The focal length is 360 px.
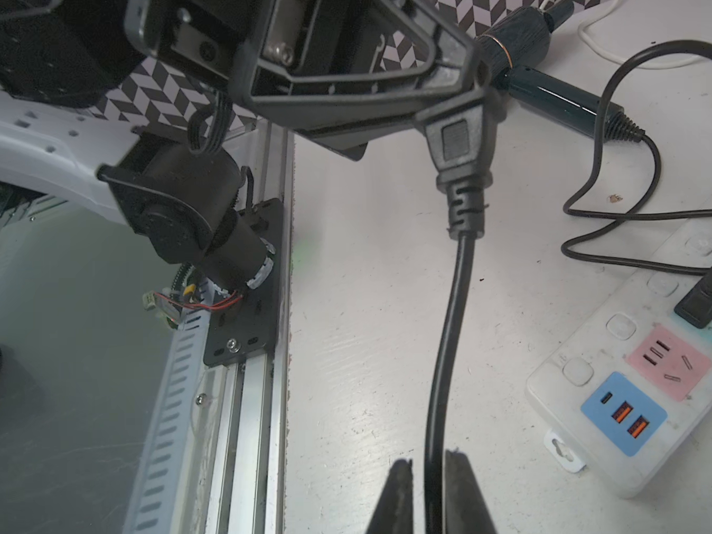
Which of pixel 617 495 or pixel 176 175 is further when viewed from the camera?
pixel 176 175

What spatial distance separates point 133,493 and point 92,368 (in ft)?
0.493

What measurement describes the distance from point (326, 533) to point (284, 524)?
3.2 cm

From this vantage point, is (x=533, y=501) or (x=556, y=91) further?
(x=556, y=91)

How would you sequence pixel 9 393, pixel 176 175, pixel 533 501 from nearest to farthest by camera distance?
pixel 533 501
pixel 176 175
pixel 9 393

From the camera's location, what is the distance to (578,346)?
0.712 ft

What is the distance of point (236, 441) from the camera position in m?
0.300

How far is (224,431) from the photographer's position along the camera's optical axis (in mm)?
302

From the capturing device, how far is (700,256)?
8.62 inches

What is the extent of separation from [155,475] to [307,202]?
0.937ft

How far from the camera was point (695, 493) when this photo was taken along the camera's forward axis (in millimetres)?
178

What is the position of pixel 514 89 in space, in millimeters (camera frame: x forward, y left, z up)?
(380, -180, 187)

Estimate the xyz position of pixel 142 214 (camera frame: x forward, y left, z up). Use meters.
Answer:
(0.273, 0.150, 0.035)

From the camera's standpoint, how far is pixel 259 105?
0.471 feet

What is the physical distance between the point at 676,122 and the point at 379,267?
329 mm

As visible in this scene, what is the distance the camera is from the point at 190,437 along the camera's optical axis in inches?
12.24

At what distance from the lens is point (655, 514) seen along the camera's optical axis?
0.590 feet

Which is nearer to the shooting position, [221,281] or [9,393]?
[221,281]

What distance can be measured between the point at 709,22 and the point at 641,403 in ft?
1.607

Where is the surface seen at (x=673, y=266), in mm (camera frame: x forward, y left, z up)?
(217, -217, 1)

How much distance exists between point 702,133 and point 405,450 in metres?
0.387

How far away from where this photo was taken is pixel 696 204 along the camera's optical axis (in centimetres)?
26.7

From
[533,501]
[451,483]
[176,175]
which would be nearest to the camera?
[451,483]
